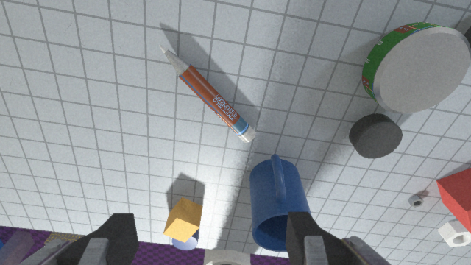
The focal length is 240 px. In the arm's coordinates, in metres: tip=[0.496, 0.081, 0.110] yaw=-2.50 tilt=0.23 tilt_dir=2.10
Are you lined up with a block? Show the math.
Block: at (183, 220)
Going straight down, the gripper lands at: (227, 82)
Offset right in the picture ≈ -0.064 m
Offset up in the picture ≈ -0.191 m
Picture right, in the arm's axes = (cos(yaw), sin(yaw)) = (cos(-2.50), sin(-2.50)) = (-0.801, -0.598)
Picture up, in the arm's axes = (-sin(yaw), cos(yaw)) = (0.598, -0.801)
Move = offset right × picture right + offset up × picture up = -0.064 × (-0.801, -0.598) + (-0.191) × (0.598, -0.801) = (-0.063, 0.191) m
Goal = tip + move = (0.496, 0.081) + (-0.063, 0.191) = (0.433, 0.272) m
Length of the move = √((-0.063)² + 0.191²) = 0.201 m
Lined up (within 0.02 m)? 0.201 ≥ 0.02, so no
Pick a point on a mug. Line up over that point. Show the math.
Mug: at (272, 205)
Going straight down, the gripper lands at: (227, 82)
Offset right in the picture ≈ 0.050 m
Offset up in the picture ≈ -0.111 m
Picture right, in the arm's axes = (cos(yaw), sin(yaw)) = (cos(-2.50), sin(-2.50)) = (-0.801, -0.598)
Picture up, in the arm's axes = (-sin(yaw), cos(yaw)) = (0.598, -0.801)
Move = offset right × picture right + offset up × picture up = 0.050 × (-0.801, -0.598) + (-0.111) × (0.598, -0.801) = (-0.106, 0.059) m
Goal = tip + move = (0.496, 0.081) + (-0.106, 0.059) = (0.390, 0.140) m
Length of the move = √((-0.106)² + 0.059²) = 0.121 m
Lined up before the move (within 0.02 m)? 0.121 ≥ 0.02, so no
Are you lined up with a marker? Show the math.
Marker: at (210, 96)
Going straight down, the gripper lands at: (227, 82)
Offset right in the picture ≈ -0.019 m
Offset up in the picture ≈ -0.010 m
Picture right, in the arm's axes = (cos(yaw), sin(yaw)) = (cos(-2.50), sin(-2.50)) = (-0.801, -0.598)
Picture up, in the arm's axes = (-sin(yaw), cos(yaw)) = (0.598, -0.801)
Move = offset right × picture right + offset up × picture up = -0.019 × (-0.801, -0.598) + (-0.010) × (0.598, -0.801) = (0.009, 0.019) m
Goal = tip + move = (0.496, 0.081) + (0.009, 0.019) = (0.505, 0.100) m
Length of the move = √(0.009² + 0.019²) = 0.021 m
Lined up (within 0.02 m)? 0.021 ≥ 0.02, so no
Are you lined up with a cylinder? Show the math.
Cylinder: at (375, 135)
Going straight down, the gripper lands at: (227, 82)
Offset right in the picture ≈ 0.170 m
Offset up in the picture ≈ -0.055 m
Picture right, in the arm's axes = (cos(yaw), sin(yaw)) = (cos(-2.50), sin(-2.50)) = (-0.801, -0.598)
Picture up, in the arm's axes = (-sin(yaw), cos(yaw)) = (0.598, -0.801)
Move = offset right × picture right + offset up × picture up = 0.170 × (-0.801, -0.598) + (-0.055) × (0.598, -0.801) = (-0.169, -0.058) m
Goal = tip + move = (0.496, 0.081) + (-0.169, -0.058) = (0.327, 0.023) m
Length of the move = √((-0.169)² + (-0.058)²) = 0.179 m
Lined up (within 0.02 m)? 0.179 ≥ 0.02, so no
